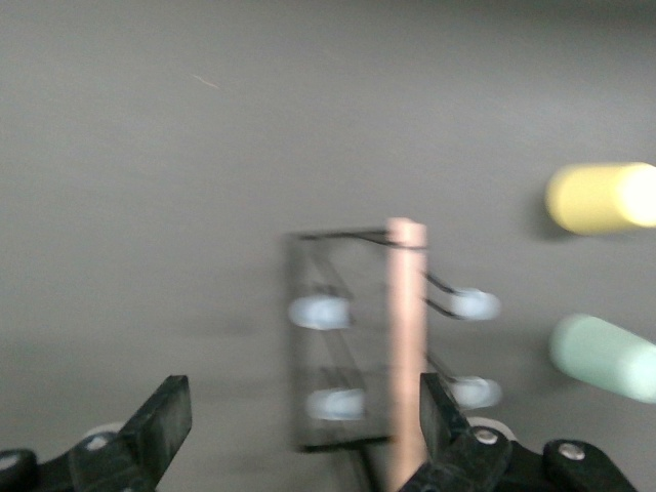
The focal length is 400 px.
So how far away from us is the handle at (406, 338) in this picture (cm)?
25.6 cm
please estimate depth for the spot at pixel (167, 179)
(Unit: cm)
38.9 cm
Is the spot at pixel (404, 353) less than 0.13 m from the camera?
no
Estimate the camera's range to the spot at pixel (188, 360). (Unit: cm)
40.2 cm
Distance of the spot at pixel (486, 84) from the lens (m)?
0.421 m
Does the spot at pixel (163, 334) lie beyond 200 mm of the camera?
yes
